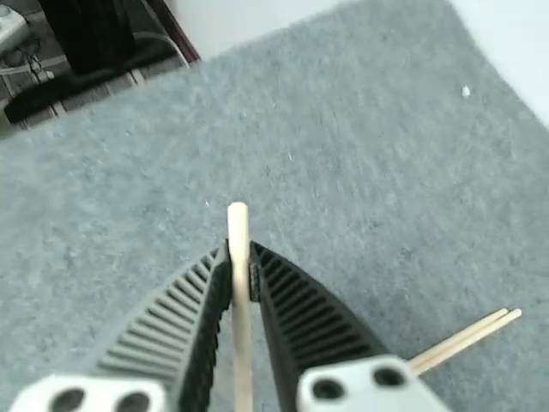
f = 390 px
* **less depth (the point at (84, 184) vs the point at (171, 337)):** The point at (171, 337)
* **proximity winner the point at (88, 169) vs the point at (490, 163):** The point at (88, 169)
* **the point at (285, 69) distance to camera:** 362 mm
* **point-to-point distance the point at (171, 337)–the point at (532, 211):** 354 mm
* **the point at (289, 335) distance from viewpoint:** 91 mm
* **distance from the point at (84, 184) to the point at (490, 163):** 346 mm
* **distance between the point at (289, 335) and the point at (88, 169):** 266 mm
